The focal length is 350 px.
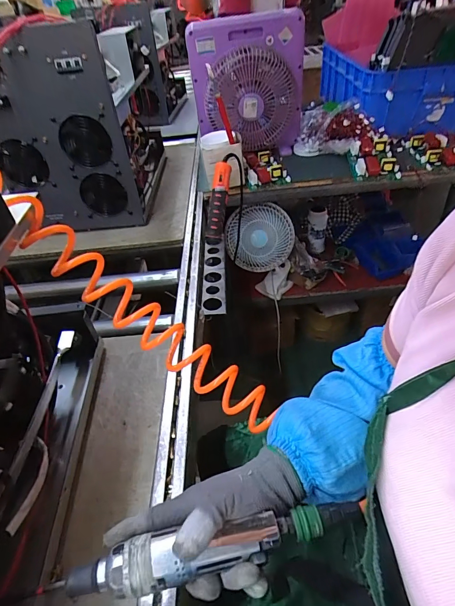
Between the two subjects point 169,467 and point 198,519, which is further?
point 169,467

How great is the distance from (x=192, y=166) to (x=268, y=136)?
271 mm

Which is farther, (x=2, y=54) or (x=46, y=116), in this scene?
(x=46, y=116)

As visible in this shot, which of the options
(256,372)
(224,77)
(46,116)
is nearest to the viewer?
(46,116)

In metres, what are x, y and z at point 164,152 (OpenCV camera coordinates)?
(-0.213, -0.513, 1.201)

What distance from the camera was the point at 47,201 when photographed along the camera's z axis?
2.772 feet

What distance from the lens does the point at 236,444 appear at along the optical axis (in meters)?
0.599

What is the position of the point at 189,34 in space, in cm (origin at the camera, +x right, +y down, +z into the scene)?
(-9.1, -64.6, 84.7)

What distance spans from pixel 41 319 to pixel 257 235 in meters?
0.665

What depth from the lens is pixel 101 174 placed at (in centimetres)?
79.9

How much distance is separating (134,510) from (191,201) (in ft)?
2.542

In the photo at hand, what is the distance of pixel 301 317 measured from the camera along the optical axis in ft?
4.489

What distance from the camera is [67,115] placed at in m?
0.711

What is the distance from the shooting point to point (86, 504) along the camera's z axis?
0.454 meters

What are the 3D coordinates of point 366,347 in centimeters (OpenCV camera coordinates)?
(15.1, 4.8, 38.4)

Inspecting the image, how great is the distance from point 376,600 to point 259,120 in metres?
1.053

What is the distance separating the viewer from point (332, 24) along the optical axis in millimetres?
1214

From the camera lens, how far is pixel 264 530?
0.302 meters

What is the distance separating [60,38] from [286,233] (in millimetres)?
699

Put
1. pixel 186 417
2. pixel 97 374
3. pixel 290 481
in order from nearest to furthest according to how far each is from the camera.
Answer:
pixel 290 481
pixel 186 417
pixel 97 374

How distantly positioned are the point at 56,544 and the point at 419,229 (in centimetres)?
129.5

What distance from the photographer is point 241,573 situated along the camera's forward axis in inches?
11.16

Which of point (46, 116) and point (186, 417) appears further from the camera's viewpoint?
point (46, 116)
